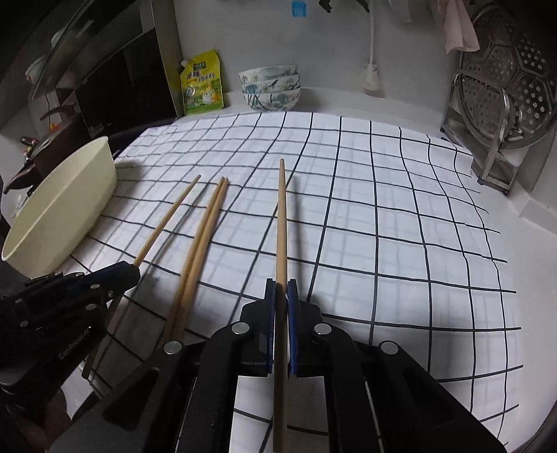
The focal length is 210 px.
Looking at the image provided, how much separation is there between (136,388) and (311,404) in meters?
0.10

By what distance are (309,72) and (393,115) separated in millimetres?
212

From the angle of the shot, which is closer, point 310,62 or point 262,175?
point 262,175

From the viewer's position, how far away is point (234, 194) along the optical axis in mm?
220

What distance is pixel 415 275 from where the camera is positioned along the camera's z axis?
14.3cm

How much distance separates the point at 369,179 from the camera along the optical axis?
221 mm

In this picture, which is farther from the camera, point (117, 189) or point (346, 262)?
point (117, 189)

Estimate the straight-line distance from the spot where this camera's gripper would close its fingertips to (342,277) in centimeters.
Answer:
5.0

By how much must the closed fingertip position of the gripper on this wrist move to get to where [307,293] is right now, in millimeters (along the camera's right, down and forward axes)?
(18, 3, 16)

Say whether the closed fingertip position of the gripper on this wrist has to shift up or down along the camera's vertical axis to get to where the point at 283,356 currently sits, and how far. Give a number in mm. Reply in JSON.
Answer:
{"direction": "down", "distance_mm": 23}

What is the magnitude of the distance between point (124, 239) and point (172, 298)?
110 millimetres

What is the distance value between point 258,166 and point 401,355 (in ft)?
0.80

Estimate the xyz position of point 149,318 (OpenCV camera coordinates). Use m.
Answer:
(-0.102, 0.063, 0.137)

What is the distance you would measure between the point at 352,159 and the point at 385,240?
0.439 ft

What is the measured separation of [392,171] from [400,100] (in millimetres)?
283

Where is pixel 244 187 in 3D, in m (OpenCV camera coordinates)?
(-0.039, -0.055, 0.227)

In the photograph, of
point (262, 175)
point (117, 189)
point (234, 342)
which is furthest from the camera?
point (117, 189)

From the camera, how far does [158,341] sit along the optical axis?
125 millimetres

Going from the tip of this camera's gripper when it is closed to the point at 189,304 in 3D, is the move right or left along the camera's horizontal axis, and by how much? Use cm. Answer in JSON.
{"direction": "left", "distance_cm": 6.8}

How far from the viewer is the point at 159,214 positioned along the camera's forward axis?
8.38 inches

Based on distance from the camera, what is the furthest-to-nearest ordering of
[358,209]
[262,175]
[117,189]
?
[117,189] > [262,175] > [358,209]

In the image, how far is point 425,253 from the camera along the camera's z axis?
0.15 m

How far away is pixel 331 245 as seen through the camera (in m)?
0.17

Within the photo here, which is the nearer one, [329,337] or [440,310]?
[329,337]

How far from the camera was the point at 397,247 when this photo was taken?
0.16 meters

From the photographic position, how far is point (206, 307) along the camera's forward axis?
14.3 cm

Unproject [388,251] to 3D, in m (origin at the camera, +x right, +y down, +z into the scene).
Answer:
(0.090, 0.011, 0.161)
